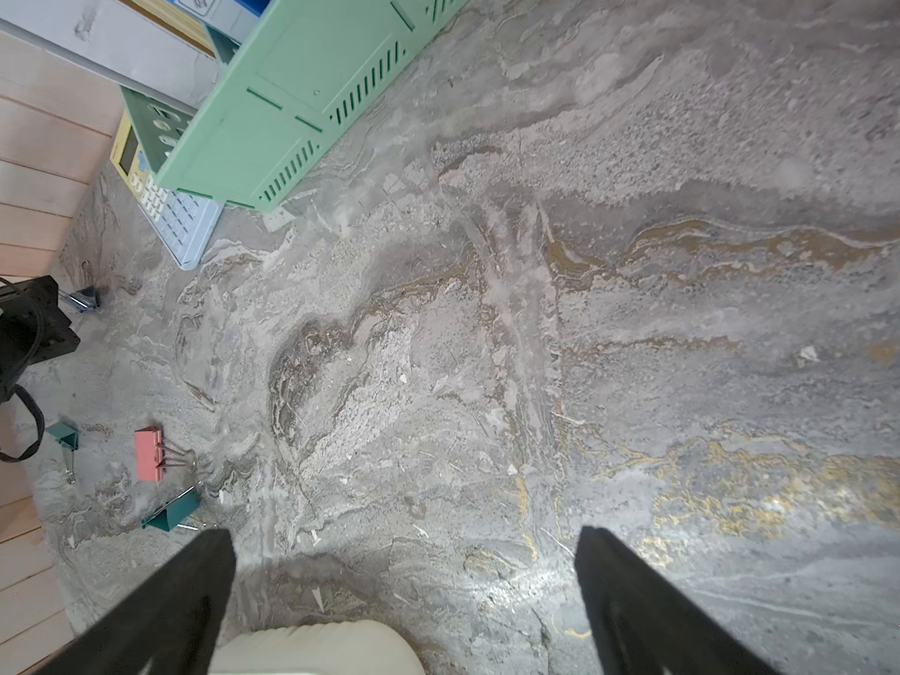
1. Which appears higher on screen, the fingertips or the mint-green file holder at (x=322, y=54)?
the mint-green file holder at (x=322, y=54)
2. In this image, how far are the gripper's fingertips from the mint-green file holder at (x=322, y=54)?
0.227 m
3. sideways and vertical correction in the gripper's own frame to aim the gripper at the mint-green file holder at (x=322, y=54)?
left by 0.048 m / up by 0.123 m
